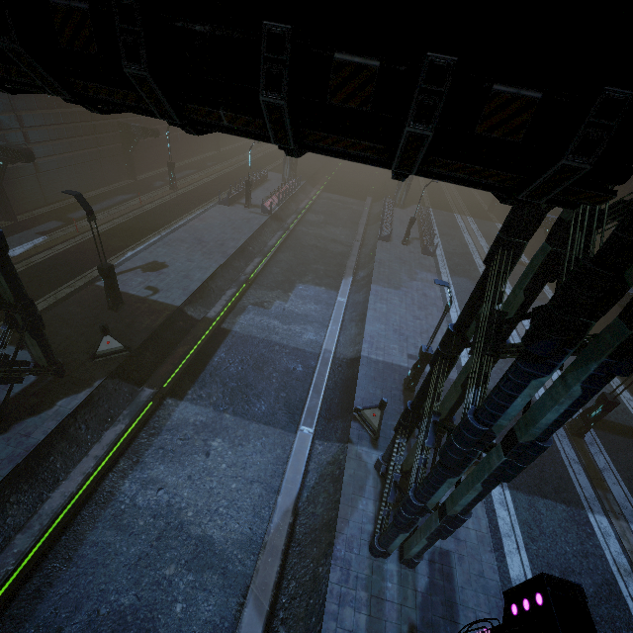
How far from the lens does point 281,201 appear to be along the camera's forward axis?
31.9 meters

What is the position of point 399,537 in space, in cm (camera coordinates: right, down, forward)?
(217, 581, 832)

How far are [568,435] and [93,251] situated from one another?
2749 cm

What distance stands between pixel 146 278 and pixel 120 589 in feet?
47.5

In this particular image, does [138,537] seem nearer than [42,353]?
Yes

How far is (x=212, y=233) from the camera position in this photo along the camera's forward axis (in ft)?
79.8

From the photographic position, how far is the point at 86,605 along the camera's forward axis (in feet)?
27.5

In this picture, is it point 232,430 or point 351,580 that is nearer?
point 351,580

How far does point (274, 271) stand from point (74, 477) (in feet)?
54.2

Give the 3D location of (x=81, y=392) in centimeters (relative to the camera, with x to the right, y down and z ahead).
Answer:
(-895, 288, 1205)

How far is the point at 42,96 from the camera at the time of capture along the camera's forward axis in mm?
21500

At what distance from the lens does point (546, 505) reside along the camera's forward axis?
11.4 metres

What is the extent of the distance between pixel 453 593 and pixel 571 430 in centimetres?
957

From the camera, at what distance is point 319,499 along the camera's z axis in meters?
11.1

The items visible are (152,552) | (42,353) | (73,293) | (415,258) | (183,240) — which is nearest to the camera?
(152,552)

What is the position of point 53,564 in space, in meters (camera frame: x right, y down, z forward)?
(-7.41, 6.99, 8.93)

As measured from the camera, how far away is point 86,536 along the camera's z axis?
31.2 feet

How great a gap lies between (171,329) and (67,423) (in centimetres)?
603

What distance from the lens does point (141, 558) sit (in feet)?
30.6

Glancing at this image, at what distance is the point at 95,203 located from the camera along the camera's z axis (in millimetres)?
25297

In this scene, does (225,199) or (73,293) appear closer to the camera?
(73,293)

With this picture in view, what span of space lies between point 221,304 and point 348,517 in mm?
12640

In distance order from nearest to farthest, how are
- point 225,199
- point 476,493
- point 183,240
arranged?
1. point 476,493
2. point 183,240
3. point 225,199
